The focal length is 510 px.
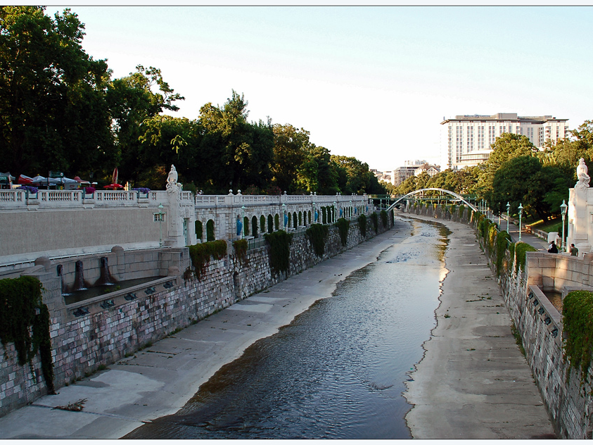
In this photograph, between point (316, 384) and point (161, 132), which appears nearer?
point (316, 384)

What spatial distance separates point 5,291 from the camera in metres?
18.0

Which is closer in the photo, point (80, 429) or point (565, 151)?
point (80, 429)

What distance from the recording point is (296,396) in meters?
20.8

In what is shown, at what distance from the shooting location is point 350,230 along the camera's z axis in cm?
7329

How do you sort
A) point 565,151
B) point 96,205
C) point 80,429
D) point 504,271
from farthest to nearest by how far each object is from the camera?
point 565,151 > point 504,271 > point 96,205 > point 80,429

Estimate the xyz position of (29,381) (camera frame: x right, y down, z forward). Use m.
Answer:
(-9.78, 5.83, 18.72)

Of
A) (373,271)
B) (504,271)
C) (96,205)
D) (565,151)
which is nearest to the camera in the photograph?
(96,205)

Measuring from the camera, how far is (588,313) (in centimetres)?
1402

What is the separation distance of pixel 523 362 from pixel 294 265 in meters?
27.1

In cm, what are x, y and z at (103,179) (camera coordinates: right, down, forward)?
(-2138, -472, 5673)

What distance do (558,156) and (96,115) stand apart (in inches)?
2480

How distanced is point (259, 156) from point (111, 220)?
108ft

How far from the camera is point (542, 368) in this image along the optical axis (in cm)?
1986

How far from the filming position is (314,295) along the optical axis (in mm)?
39245

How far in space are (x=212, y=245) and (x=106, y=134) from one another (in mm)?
13965

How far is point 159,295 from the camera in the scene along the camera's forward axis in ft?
88.9

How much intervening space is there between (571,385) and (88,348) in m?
18.3

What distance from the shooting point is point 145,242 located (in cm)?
3403

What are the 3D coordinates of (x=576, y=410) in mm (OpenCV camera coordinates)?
(7975, 5340, 14519)

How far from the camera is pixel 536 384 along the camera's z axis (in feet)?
66.9

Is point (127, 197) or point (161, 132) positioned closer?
point (127, 197)

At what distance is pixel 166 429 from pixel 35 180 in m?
21.5
